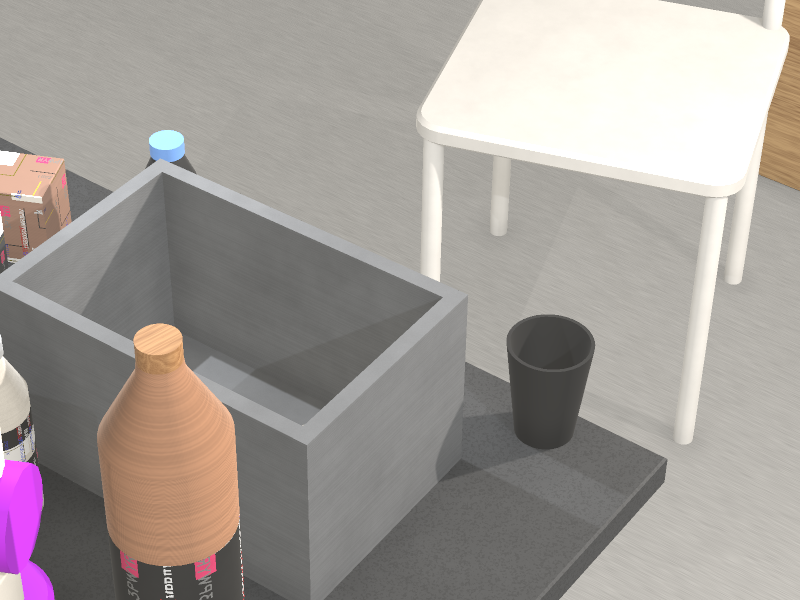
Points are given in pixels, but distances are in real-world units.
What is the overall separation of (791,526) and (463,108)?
717 millimetres

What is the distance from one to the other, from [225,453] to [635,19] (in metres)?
1.678

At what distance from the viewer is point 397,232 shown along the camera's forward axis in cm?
315.4

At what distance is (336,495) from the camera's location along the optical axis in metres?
1.412

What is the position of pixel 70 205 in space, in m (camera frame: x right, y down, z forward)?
(-0.307, -0.088, 1.835)

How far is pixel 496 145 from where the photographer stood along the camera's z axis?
8.393ft

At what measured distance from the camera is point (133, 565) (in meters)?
1.285

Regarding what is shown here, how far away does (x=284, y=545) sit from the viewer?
1425mm

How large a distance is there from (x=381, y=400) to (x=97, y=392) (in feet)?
0.712

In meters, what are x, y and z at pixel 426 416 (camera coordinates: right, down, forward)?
(0.020, 0.088, 1.492)

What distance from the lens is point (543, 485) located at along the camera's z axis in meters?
1.557

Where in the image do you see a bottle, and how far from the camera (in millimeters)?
(170,480), 1227 millimeters

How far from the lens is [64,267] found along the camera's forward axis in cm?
152.6

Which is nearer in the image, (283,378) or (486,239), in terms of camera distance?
(283,378)

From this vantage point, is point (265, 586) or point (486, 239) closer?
point (265, 586)

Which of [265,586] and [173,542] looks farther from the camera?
[265,586]

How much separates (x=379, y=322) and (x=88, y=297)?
0.776ft

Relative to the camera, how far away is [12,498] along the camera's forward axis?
131.6cm
